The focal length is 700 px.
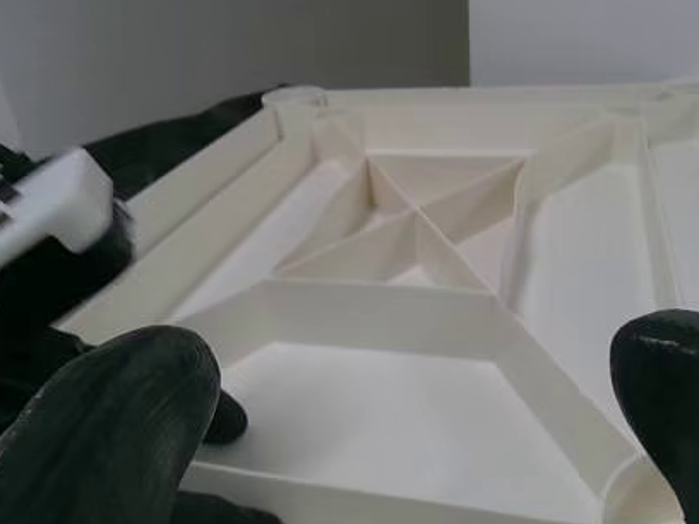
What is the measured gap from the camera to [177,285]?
324 mm

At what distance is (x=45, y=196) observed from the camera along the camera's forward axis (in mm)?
176

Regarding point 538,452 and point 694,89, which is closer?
point 538,452

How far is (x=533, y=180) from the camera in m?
0.394

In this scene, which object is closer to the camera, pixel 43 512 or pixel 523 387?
pixel 43 512

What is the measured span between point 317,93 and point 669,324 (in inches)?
16.71

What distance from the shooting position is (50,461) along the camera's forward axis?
63 mm

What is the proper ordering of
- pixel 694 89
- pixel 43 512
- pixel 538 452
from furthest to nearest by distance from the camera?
pixel 694 89 > pixel 538 452 > pixel 43 512

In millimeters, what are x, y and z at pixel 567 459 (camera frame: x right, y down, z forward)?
(71, 64, 223)

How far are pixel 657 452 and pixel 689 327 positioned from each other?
1.7 cm

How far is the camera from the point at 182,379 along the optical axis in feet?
0.289

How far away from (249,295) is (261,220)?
0.381ft

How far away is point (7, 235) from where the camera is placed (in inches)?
6.57

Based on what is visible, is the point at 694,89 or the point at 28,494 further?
the point at 694,89

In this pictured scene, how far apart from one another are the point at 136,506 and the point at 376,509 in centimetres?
12.6

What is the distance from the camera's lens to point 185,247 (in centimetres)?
33.4

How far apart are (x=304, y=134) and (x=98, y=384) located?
16.37 inches

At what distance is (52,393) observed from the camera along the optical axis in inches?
2.89

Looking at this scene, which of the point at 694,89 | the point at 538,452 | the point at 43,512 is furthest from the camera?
the point at 694,89

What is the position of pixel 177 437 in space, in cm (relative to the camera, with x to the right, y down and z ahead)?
(-2.1, 2.2, 8.6)

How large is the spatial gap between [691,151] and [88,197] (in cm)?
38.2

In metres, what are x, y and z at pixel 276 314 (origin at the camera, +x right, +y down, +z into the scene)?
(-0.031, 0.022, 0.301)

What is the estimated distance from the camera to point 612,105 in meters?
0.463
